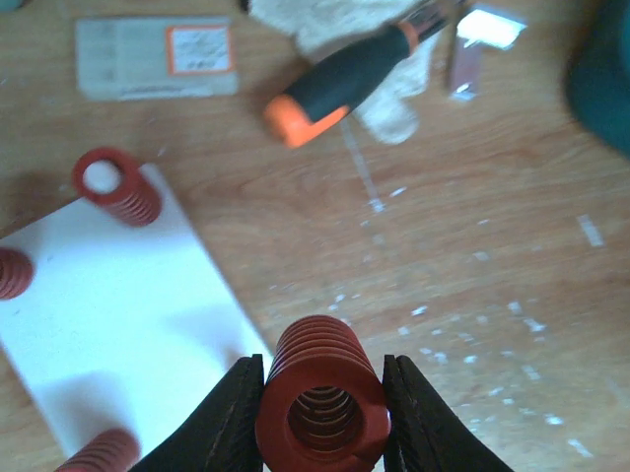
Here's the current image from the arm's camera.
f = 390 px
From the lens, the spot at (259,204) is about 261 millimetres away.
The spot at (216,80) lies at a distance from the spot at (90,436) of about 225 millimetres.
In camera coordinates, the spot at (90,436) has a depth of 211 millimetres.
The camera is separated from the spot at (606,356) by 277 millimetres.
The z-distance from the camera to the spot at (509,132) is 297 millimetres.
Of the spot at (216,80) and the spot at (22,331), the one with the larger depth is the spot at (216,80).
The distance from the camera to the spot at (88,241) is 228 millimetres.
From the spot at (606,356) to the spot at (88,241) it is 365 millimetres.
